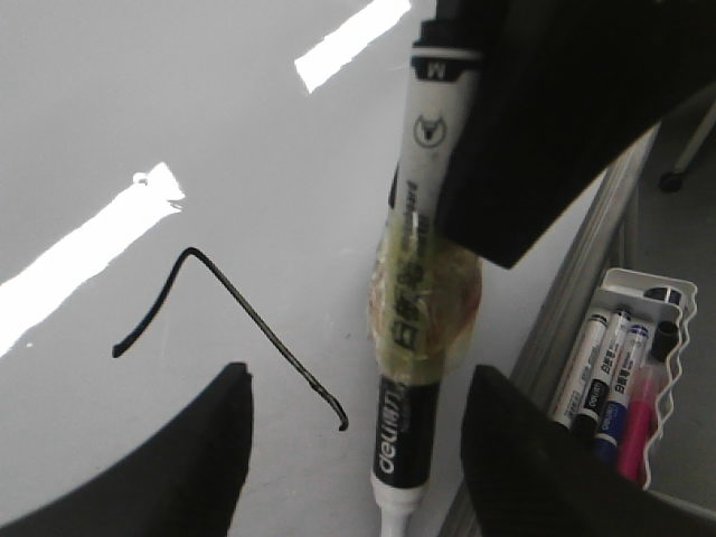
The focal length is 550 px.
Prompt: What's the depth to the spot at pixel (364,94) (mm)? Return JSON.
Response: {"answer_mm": 288}

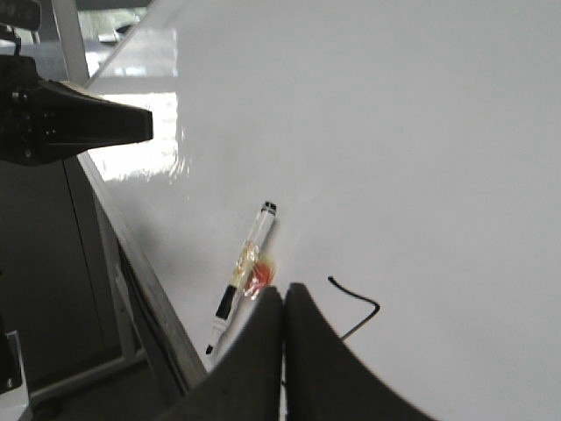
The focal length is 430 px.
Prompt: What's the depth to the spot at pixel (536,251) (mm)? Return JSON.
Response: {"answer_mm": 270}

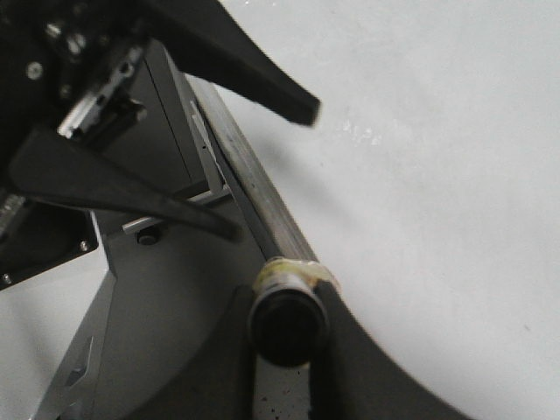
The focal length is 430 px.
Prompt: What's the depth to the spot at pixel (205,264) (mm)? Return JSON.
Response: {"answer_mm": 1245}

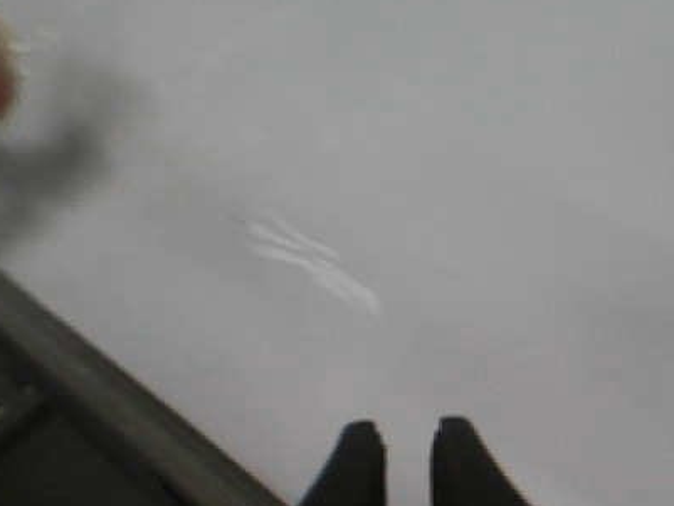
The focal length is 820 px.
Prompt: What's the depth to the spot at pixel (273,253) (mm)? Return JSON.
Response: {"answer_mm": 292}

